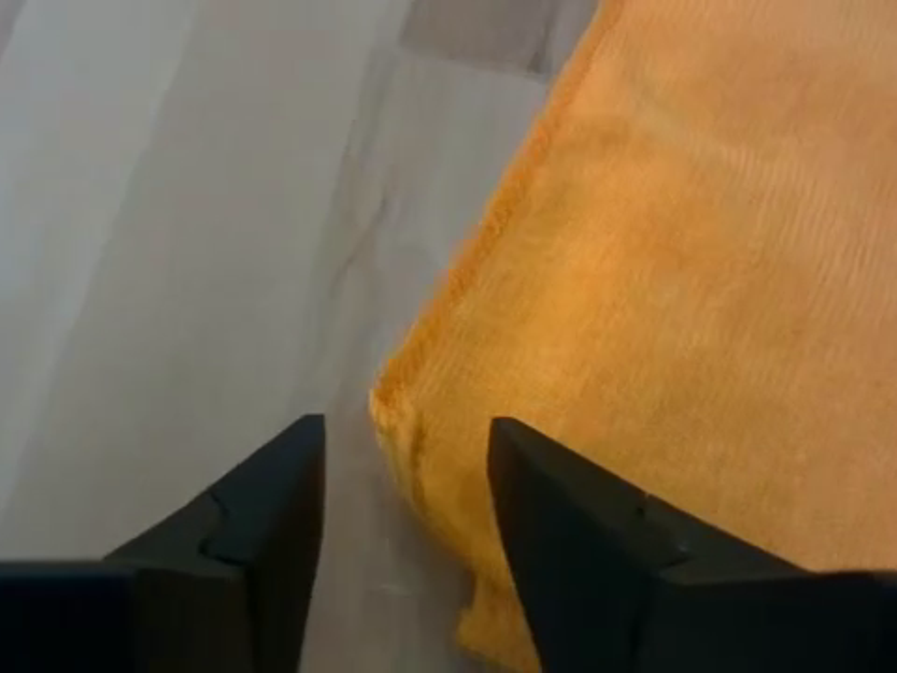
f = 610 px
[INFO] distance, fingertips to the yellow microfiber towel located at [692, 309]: 7.0 cm
